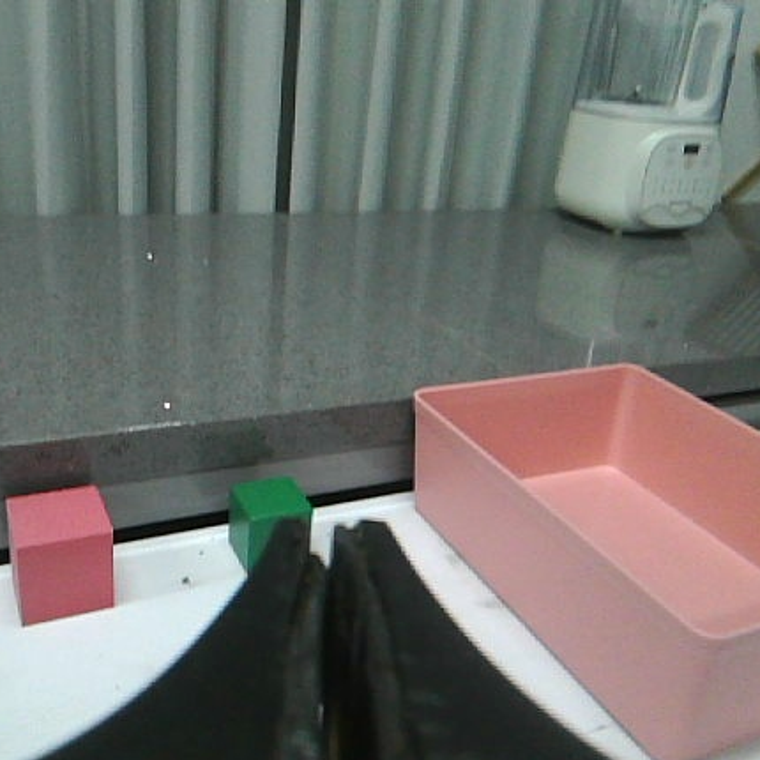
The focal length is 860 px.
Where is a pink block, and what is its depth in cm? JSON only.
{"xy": [59, 529], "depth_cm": 56.1}
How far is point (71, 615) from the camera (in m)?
0.575
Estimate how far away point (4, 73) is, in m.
1.086
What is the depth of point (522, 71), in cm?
134.0
